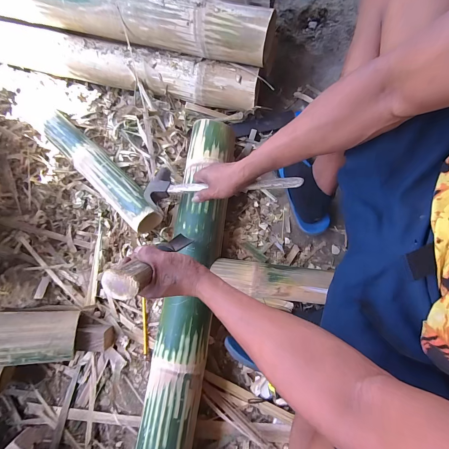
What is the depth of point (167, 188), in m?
0.494
